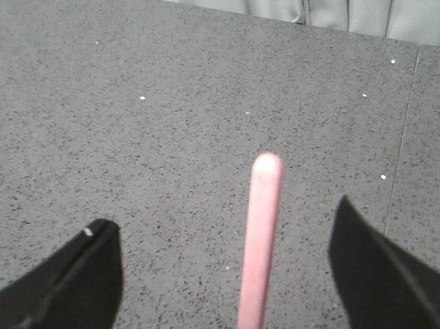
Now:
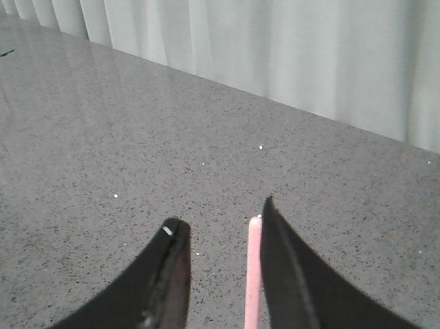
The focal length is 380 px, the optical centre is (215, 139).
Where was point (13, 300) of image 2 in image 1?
out of view
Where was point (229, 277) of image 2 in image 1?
[53, 177]
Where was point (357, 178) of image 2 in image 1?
[197, 56]
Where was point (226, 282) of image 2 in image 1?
[49, 182]
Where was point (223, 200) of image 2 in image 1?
[52, 102]
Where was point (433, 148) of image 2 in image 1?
[273, 15]
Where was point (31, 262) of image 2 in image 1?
out of view
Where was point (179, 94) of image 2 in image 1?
out of view
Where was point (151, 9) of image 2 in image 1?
out of view
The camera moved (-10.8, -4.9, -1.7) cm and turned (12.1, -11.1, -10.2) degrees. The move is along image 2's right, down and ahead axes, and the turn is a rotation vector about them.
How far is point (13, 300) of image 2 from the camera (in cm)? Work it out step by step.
Same point in image 1: out of view, so can't triangulate
Depth by eye ≈ 38.5 cm
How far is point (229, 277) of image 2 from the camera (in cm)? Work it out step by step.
Same point in image 1: (53, 177)
Lens distortion: small
With the camera's turn undone = (53, 177) rotated by (-12.1, 11.1, 10.2) degrees = (119, 233)
Disparity in x = 119 − 229 = -110 px
Pixels from centre = 119 − 215 = -96 px
Depth = (focal length × move right − pixels from centre × move ahead) / disparity = (380 × (-10.8) − (-96) × (-1.7)) / (-110) = (-4104 − 163.2) / (-110) = -4267.2 / (-110) = 38.8 cm
